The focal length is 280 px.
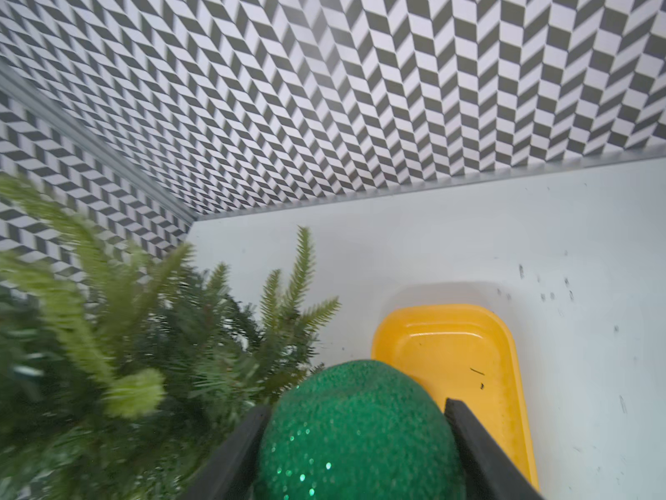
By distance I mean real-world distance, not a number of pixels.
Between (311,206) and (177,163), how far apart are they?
0.32 m

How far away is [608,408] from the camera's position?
0.29 meters

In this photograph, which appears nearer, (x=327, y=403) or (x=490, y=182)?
(x=327, y=403)

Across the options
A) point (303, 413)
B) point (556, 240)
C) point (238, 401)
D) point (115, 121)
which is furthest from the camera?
point (115, 121)

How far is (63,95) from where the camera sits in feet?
1.83

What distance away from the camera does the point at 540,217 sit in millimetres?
419

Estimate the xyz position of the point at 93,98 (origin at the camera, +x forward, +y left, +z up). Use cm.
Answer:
(54.8, 46.4, 27.2)

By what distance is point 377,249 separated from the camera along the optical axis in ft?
1.65

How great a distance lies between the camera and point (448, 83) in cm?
36.3

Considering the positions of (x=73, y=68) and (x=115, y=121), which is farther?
(x=115, y=121)

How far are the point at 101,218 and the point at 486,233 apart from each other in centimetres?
82.1

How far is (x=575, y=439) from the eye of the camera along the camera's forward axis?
0.29 m

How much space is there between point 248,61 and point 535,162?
1.472 feet

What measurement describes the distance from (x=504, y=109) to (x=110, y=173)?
821mm

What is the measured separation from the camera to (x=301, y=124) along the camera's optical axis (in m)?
0.47

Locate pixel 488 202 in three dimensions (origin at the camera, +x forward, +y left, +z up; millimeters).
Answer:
(460, -255, 72)

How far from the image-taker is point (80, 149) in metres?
0.63

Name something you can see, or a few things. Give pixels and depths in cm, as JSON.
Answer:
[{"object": "yellow tray", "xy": [453, 341], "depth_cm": 37.8}, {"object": "glittery green ornament", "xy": [358, 433], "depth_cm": 6.5}]
